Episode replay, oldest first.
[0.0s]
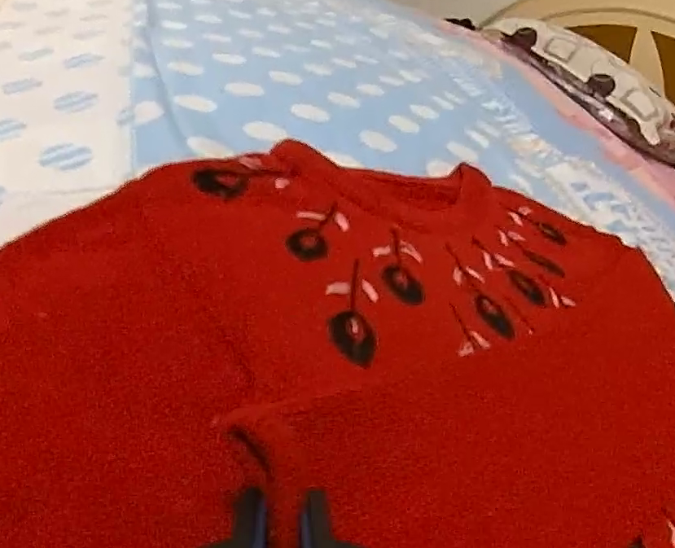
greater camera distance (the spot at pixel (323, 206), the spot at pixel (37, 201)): The spot at pixel (323, 206)
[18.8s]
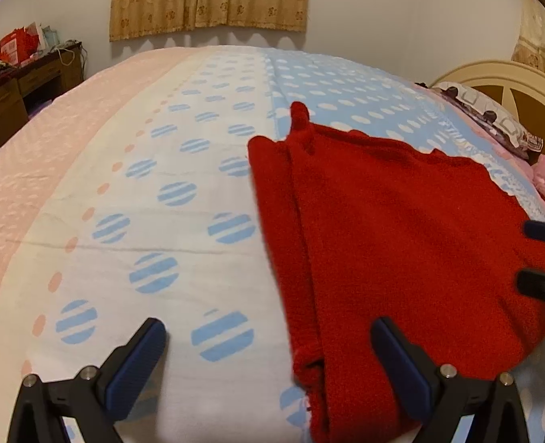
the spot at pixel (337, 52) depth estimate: 160.6 cm
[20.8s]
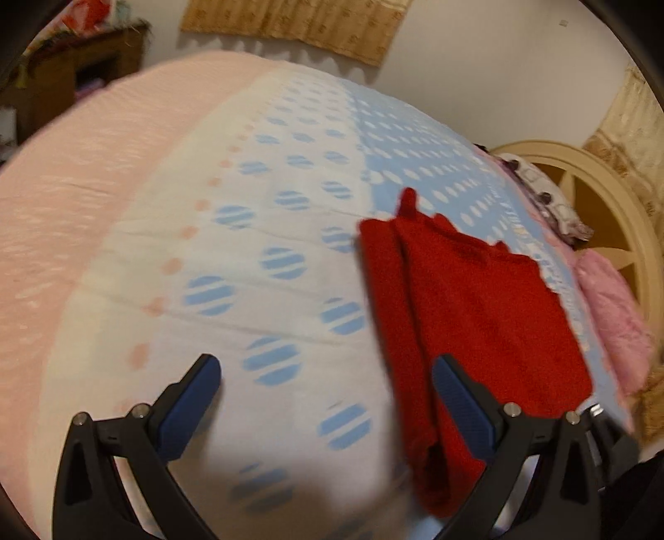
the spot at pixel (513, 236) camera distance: 38.9 cm
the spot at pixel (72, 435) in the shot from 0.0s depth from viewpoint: 12.8 cm
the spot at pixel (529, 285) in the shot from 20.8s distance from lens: 28.3 cm
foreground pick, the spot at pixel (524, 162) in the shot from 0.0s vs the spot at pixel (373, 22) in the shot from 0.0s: The spot at pixel (524, 162) in the shot from 0.0s
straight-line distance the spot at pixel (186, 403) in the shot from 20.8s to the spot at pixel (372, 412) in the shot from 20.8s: 9.6 cm
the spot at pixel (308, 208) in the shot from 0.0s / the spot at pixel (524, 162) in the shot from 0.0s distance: 30.9 cm
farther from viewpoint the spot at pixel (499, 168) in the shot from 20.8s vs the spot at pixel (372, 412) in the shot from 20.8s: The spot at pixel (499, 168) in the shot from 20.8s
